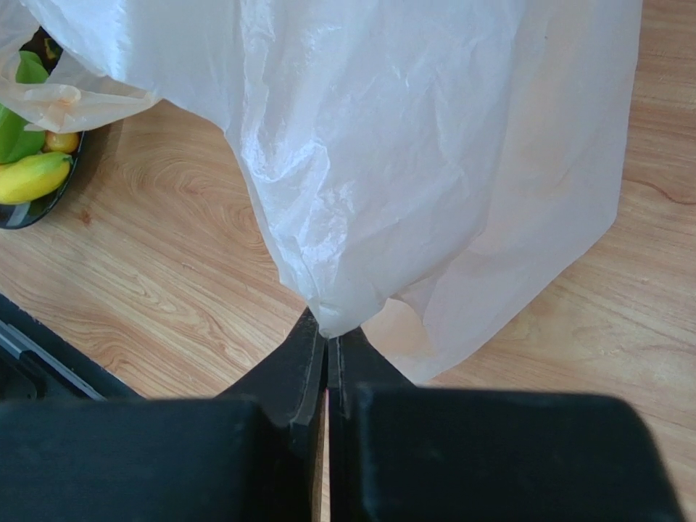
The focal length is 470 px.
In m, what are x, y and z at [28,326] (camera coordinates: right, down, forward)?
(-0.318, 0.065, 0.448)

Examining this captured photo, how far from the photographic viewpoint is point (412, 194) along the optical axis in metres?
0.106

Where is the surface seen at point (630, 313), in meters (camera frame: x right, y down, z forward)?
(0.132, 0.025, 0.224)

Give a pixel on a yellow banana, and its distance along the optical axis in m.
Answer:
[15,177], 0.358 m

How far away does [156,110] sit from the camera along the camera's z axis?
0.363m

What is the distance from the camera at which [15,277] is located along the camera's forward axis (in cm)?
45.6

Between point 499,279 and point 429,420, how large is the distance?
0.703 ft

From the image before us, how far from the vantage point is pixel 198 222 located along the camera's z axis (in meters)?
0.344

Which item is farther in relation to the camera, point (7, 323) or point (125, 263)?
point (7, 323)

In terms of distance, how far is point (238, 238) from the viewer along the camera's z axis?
32.7cm

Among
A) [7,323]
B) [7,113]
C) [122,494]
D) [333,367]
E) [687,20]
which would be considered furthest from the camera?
[7,323]

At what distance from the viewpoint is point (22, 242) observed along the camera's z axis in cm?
45.0

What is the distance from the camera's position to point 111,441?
3.2cm

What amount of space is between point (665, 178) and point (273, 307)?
0.750ft

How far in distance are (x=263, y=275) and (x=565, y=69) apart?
211 millimetres

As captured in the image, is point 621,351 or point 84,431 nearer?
point 84,431

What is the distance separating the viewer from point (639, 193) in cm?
22.2

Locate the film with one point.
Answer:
(413, 142)
